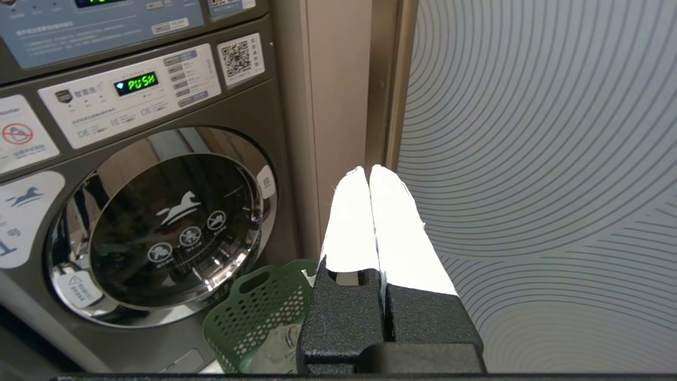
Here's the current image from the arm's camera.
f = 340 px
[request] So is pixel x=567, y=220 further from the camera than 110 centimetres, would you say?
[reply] no
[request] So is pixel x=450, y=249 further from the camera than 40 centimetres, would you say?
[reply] yes
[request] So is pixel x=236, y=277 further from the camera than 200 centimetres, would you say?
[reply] no
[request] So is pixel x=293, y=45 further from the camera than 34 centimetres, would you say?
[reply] yes
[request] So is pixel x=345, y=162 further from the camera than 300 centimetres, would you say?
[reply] no
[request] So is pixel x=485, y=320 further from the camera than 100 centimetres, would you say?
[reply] no
